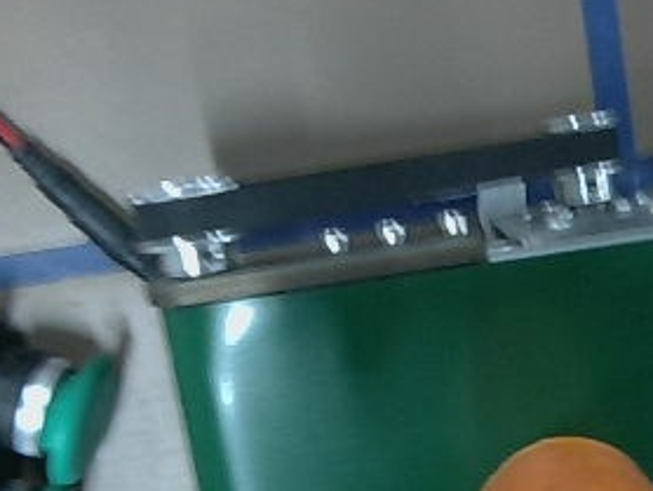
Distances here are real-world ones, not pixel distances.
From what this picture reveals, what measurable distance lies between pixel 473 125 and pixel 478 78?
1.4 centimetres

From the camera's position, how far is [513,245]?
0.846 feet

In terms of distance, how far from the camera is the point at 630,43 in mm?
316

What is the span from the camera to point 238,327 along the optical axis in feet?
0.851

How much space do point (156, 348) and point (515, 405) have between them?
0.415 ft

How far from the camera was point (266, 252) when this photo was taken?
26.5 cm

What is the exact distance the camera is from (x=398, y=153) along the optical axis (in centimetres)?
32.3

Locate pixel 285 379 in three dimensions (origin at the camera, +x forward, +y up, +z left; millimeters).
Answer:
(260, -32, 10)

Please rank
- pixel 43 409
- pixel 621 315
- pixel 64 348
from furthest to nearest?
pixel 64 348 > pixel 43 409 > pixel 621 315

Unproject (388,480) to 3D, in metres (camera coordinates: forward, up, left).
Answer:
(0.263, -0.057, -0.015)

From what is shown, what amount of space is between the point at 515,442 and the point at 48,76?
173 millimetres

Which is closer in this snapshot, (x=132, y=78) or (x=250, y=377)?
(x=250, y=377)

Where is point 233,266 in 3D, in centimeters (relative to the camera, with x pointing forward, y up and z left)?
(26.3, -0.5, 2.2)

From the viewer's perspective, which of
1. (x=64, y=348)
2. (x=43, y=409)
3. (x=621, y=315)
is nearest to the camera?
(x=621, y=315)

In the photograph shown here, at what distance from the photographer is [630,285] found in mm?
253

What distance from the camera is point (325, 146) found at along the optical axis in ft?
1.065

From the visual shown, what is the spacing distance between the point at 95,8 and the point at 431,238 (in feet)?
0.428

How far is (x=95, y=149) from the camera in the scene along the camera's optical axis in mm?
329

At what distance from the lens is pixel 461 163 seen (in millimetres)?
272

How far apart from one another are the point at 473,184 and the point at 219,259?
0.066 metres

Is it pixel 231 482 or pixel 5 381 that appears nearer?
pixel 231 482

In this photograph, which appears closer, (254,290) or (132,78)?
(254,290)

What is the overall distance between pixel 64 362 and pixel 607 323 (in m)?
0.157
